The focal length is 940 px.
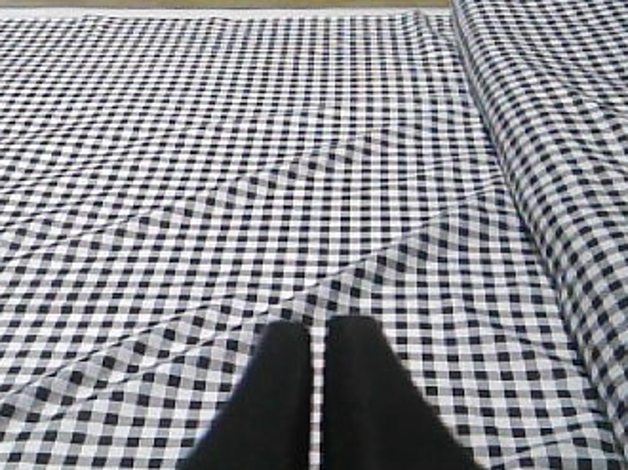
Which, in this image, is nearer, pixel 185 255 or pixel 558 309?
pixel 558 309

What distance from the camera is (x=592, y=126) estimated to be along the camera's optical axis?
38.10 inches

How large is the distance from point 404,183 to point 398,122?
0.491 ft

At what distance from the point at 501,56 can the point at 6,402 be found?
0.72 metres

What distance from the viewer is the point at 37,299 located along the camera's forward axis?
2.888 ft

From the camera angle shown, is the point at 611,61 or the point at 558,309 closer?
the point at 558,309

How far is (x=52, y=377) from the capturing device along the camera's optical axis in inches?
30.58

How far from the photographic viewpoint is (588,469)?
68.8 centimetres

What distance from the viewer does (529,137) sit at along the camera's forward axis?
979 mm

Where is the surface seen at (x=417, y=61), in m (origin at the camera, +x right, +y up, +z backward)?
(0.149, 0.246, -1.320)

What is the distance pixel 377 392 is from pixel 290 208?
0.90 metres

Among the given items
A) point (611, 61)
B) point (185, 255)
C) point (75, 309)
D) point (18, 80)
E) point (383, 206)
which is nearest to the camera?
point (75, 309)

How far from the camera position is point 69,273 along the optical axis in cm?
91.5

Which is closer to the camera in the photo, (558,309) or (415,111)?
(558,309)

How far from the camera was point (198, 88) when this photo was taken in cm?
126.9

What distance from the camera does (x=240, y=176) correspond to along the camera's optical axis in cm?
106.1

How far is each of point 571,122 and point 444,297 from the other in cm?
26.0

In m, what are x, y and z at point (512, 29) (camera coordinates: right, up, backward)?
(0.266, 0.273, -1.231)

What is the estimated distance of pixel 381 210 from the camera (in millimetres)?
990

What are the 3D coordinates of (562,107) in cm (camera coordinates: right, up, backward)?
(27.1, 13.8, -101.2)

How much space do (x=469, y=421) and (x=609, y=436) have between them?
0.335 ft

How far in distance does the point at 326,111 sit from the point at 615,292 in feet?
1.77

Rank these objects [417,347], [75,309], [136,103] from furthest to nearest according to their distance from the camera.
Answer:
[136,103] → [75,309] → [417,347]
